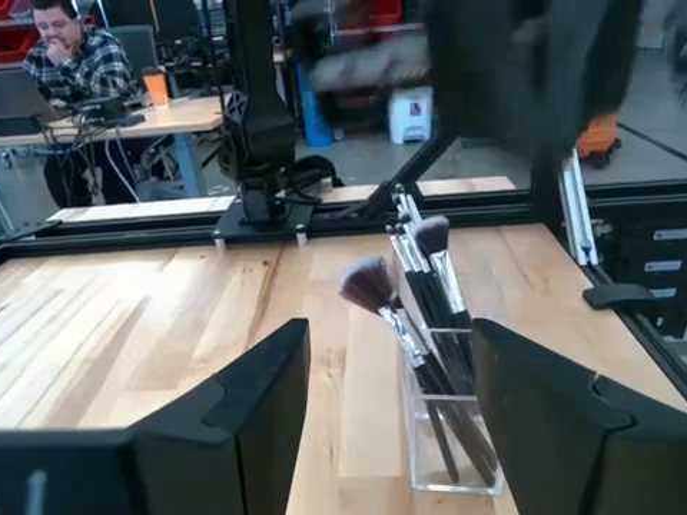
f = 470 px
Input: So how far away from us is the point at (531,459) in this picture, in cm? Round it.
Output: approximately 8 centimetres
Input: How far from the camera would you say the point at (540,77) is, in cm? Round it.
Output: approximately 14 centimetres
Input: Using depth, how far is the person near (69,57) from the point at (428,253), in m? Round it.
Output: approximately 2.60 metres
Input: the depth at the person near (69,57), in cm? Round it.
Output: approximately 228 centimetres
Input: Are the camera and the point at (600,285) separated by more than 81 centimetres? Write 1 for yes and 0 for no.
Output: 0
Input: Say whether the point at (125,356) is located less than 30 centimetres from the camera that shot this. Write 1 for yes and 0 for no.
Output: 0
